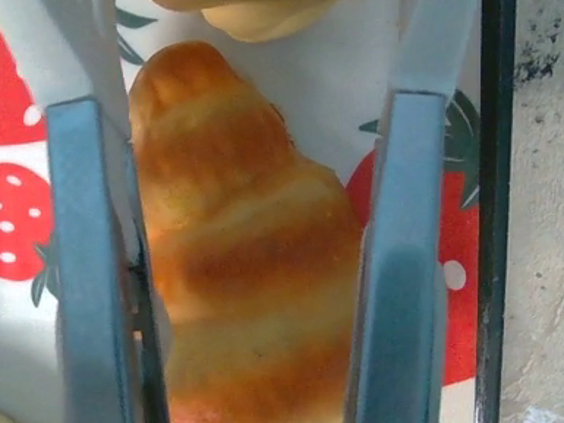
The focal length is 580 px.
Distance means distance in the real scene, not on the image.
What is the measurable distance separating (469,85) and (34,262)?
11.9cm

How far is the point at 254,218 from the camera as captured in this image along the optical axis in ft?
0.368

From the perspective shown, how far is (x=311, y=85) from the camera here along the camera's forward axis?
0.139 metres

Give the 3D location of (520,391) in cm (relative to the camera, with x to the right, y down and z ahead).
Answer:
(6.6, 5.0, 15.9)

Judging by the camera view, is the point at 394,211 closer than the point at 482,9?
Yes

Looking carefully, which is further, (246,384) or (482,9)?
(482,9)

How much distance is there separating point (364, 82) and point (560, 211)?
0.197ft

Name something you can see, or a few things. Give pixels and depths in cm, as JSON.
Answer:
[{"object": "croissant", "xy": [246, 312], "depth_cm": 10.7}]

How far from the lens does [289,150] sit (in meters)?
0.126

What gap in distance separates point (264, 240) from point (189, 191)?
1.8 centimetres

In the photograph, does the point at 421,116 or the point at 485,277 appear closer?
the point at 421,116

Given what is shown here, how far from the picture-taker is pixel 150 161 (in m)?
0.115

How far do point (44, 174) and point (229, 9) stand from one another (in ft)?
0.225

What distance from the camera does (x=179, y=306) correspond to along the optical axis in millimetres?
109

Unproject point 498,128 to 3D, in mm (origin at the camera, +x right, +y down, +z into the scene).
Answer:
(48, -19, 133)

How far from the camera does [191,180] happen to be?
113 mm

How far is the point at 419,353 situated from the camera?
62mm

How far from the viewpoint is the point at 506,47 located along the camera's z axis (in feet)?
0.426
